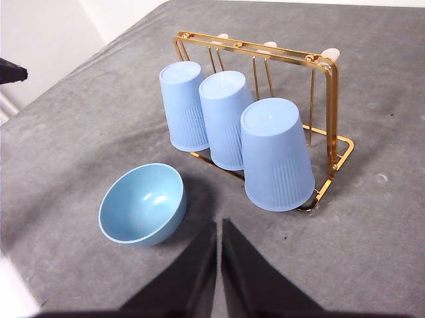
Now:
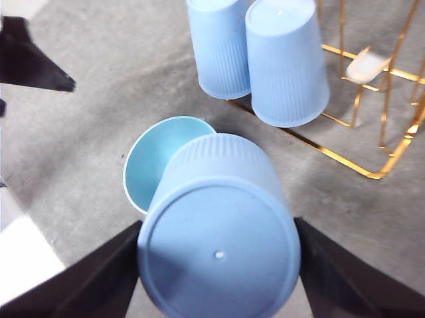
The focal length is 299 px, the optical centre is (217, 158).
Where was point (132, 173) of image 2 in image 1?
[107, 209]
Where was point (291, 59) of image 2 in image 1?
[230, 116]
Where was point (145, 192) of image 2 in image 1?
[117, 226]
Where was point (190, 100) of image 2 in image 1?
[165, 156]
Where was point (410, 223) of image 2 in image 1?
[332, 244]
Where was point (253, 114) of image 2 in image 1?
[214, 164]
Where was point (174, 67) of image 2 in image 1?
[154, 132]
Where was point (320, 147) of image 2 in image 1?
hidden
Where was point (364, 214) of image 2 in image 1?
[297, 239]
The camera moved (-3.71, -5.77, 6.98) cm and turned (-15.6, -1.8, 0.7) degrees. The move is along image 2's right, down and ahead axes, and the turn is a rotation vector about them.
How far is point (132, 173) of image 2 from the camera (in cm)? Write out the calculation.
Same point in image 1: (107, 209)
Lens distortion: small
Corrected for the turn = (107, 209) rotated by (15.6, 1.8, -0.7) degrees = (119, 128)
Disparity in y = 128 - 173 = -45 px
Pixels from centre = 128 - 158 = -30 px
Depth = (focal length × move down - pixels from centre × move ahead) / disparity = (299 × (-5.77) - (-30) × 6.98) / (-45) = (-1725.23 - (-209.4)) / (-45) = -1515.83 / (-45) = 33.7 cm
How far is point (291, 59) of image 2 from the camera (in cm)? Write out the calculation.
Same point in image 1: (230, 116)
Lens distortion: small
Corrected for the turn = (230, 116) rotated by (15.6, 1.8, -0.7) degrees = (240, 27)
Disparity in x = 240 - 291 = -51 px
Pixels from centre = 240 - 217 = 23 px
Depth = (focal length × move right - pixels from centre × move ahead) / disparity = (299 × (-3.71) - 23 × 6.98) / (-51) = (-1109.29 - 160.54) / (-51) = -1269.83 / (-51) = 24.9 cm
